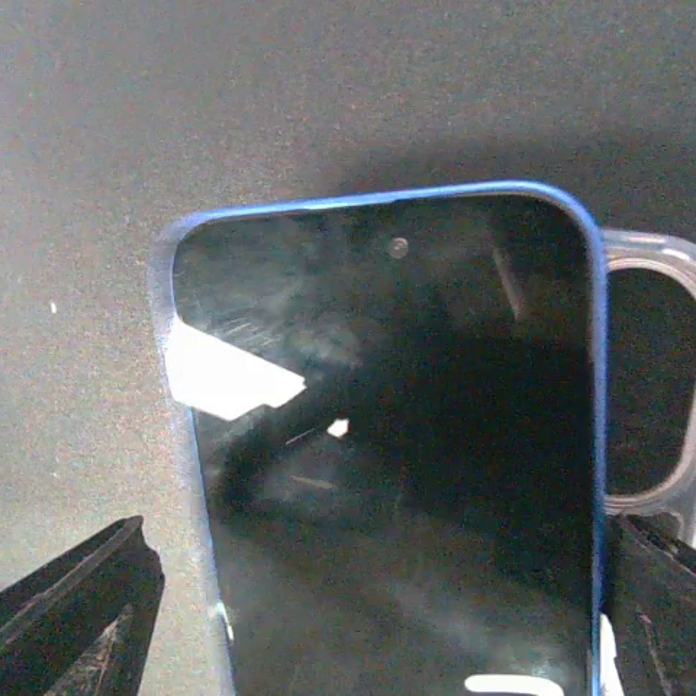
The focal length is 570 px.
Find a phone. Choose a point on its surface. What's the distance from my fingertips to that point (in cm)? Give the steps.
Where the fingertips would meet: pixel (378, 547), depth ≈ 9.6 cm
Phone: pixel (386, 361), depth ≈ 8.3 cm
Forward = object depth - fingertip depth = 8.3 - 9.6 = -1.3 cm
Right of the fingertips ≈ 0.1 cm
Down from the fingertips ≈ -3.2 cm
Distance = sqrt(forward^2 + right^2 + down^2) = sqrt((-1.3)^2 + 0.1^2 + (-3.2)^2) = 3.5 cm
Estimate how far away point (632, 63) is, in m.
0.089
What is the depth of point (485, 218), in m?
0.077
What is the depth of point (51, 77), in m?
0.145
